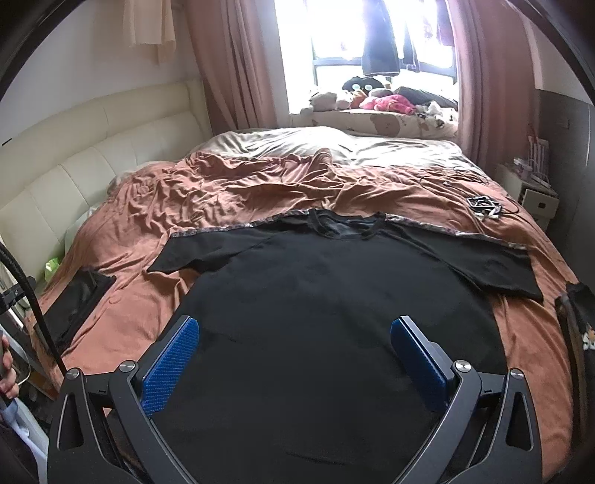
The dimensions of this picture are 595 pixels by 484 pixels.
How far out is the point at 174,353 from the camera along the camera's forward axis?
0.088m

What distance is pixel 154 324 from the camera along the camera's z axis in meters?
0.415

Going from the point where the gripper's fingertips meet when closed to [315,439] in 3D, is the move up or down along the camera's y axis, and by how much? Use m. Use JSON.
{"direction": "down", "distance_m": 0.197}

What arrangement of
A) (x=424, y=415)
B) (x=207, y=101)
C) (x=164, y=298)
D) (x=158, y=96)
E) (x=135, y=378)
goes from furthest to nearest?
1. (x=207, y=101)
2. (x=158, y=96)
3. (x=164, y=298)
4. (x=424, y=415)
5. (x=135, y=378)

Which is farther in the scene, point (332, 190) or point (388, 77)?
point (388, 77)

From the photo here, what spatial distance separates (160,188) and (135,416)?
3.083 feet

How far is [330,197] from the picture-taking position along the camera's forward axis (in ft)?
2.054

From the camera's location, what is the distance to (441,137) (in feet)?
4.135

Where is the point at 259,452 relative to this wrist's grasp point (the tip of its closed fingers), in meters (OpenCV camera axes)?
(-0.045, 0.213, 0.085)

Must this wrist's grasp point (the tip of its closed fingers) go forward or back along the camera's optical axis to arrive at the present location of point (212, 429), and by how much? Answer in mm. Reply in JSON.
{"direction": "forward", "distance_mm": 110}

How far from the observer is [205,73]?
1191mm

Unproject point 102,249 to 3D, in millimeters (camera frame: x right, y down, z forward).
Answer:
(-604, -12, 558)

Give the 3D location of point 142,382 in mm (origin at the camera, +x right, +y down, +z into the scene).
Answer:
(-54, 46, 62)

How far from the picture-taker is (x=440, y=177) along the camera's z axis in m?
0.683

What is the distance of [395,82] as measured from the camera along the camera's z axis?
141.3cm

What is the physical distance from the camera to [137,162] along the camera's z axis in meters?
0.919

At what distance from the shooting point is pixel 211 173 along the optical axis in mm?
944

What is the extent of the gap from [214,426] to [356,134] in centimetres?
165.2

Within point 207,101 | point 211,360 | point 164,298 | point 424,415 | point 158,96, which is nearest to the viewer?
point 424,415

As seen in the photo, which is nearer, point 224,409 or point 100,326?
point 224,409

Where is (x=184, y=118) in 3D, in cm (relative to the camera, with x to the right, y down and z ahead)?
(-70.2, -85.9, 120.7)

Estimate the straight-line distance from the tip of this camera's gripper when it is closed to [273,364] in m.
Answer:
0.245

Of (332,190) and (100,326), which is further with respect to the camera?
(332,190)

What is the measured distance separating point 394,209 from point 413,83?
1.728 m

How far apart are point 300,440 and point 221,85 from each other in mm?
1796

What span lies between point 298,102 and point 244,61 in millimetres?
477

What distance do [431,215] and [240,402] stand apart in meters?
0.573
